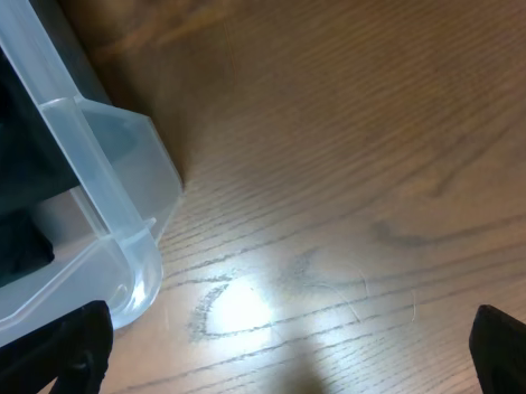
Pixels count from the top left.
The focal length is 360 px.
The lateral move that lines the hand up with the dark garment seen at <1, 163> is 15.8 centimetres to the left.
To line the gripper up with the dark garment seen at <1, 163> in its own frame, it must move 0.8 centimetres up.
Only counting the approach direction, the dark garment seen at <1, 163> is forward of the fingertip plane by 11.3 centimetres.
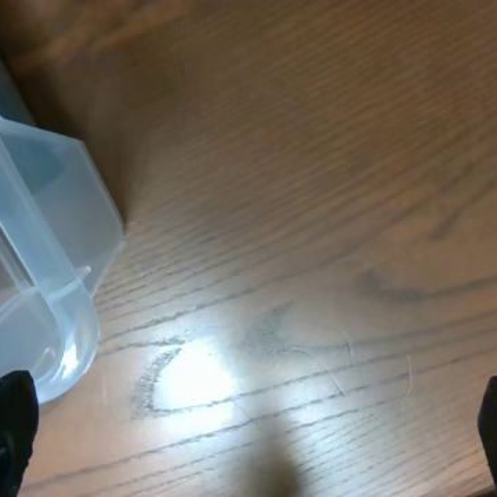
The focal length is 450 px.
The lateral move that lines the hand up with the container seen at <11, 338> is 15.8 centimetres to the left.
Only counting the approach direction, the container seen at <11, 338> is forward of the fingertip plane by 16.1 centimetres.
